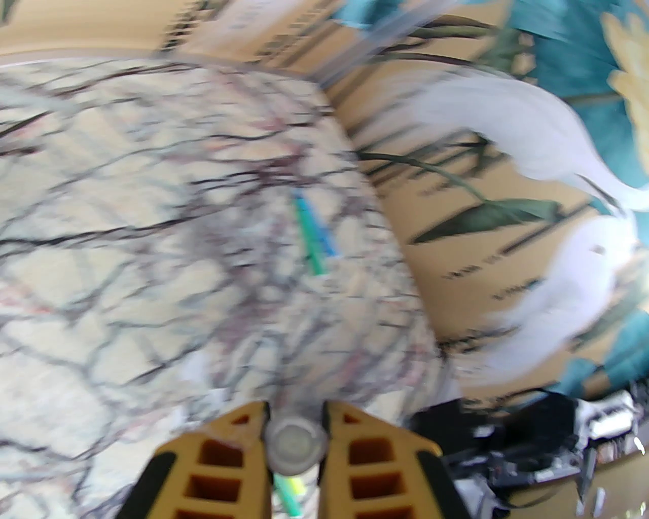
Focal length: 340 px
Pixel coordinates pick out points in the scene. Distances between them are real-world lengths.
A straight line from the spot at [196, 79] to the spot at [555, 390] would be 100.0 cm long.
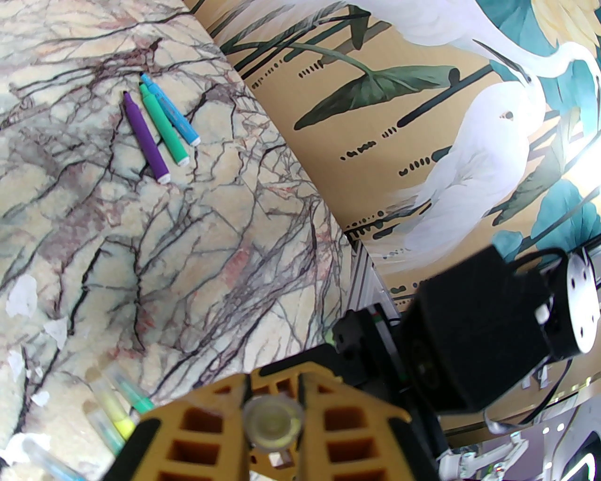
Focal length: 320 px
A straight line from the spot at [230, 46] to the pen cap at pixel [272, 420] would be 67.3 cm long.
